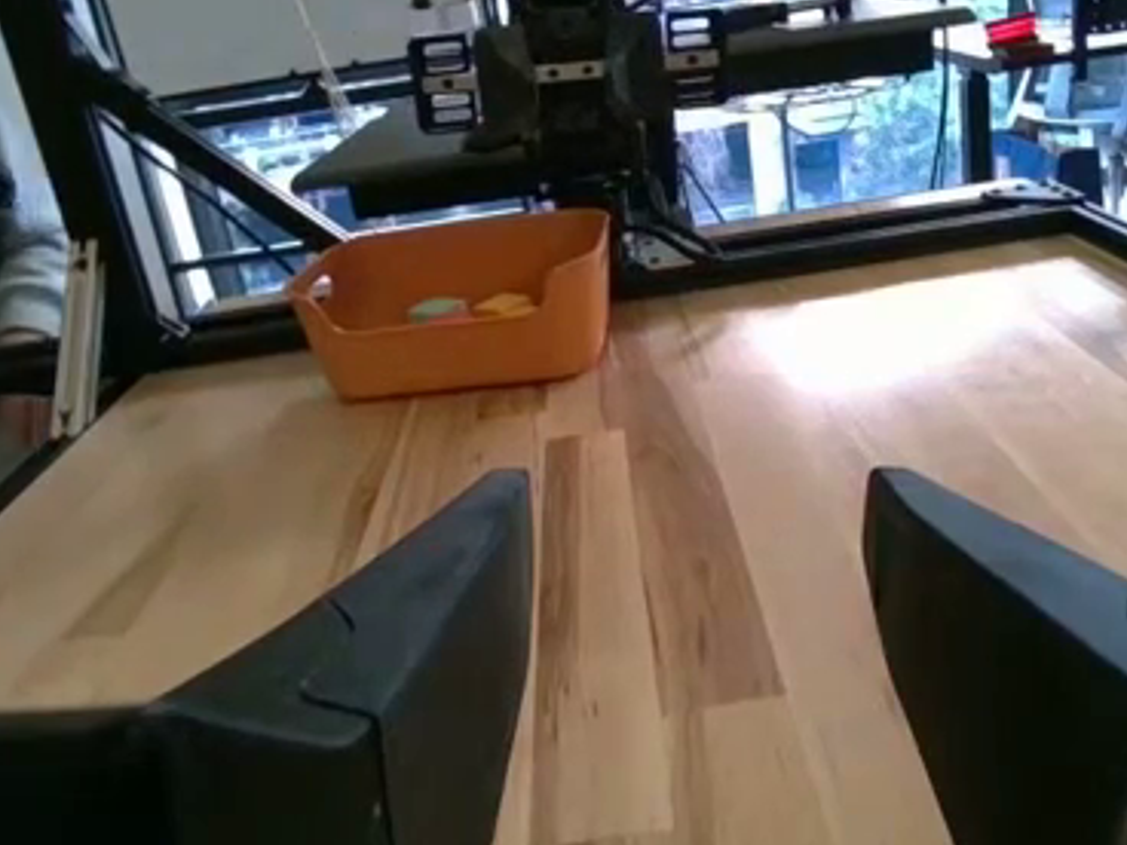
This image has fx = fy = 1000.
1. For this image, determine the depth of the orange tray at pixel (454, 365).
62.5 cm from the camera.
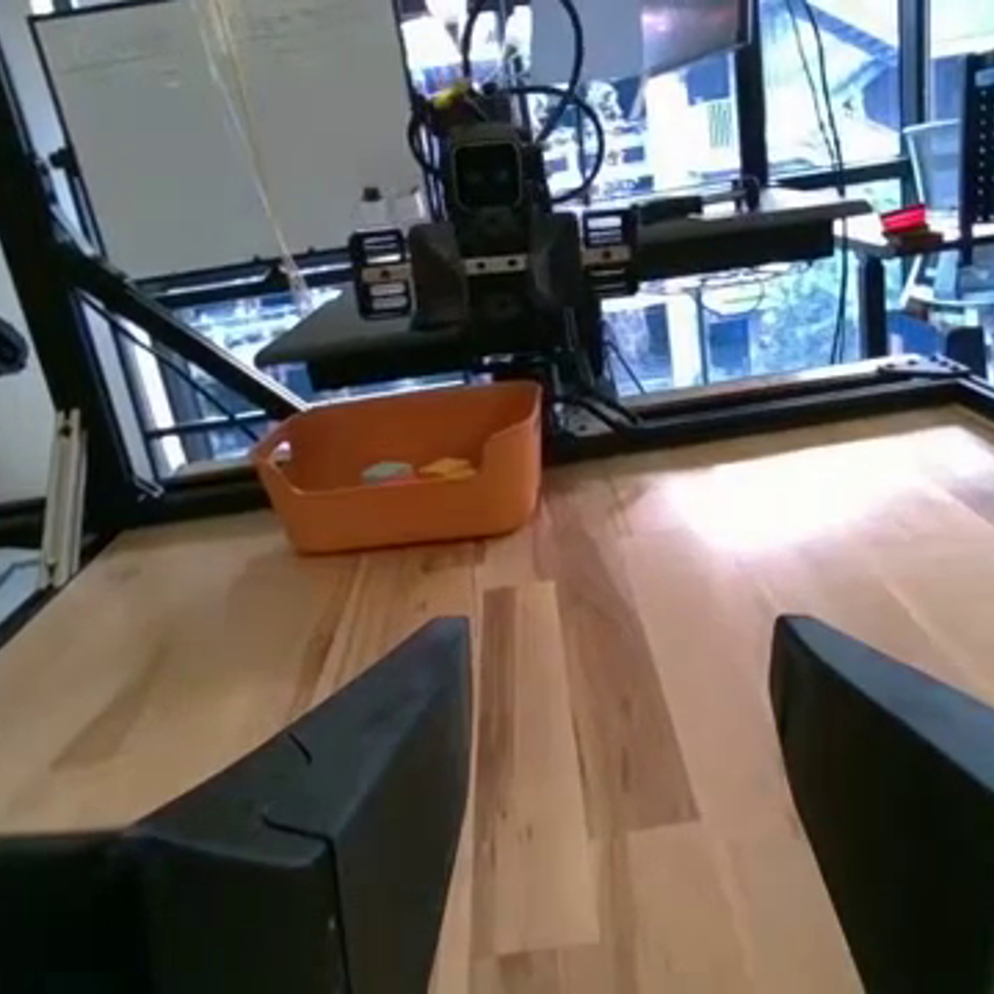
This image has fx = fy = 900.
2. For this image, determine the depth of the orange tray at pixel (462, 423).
72.0 cm from the camera.
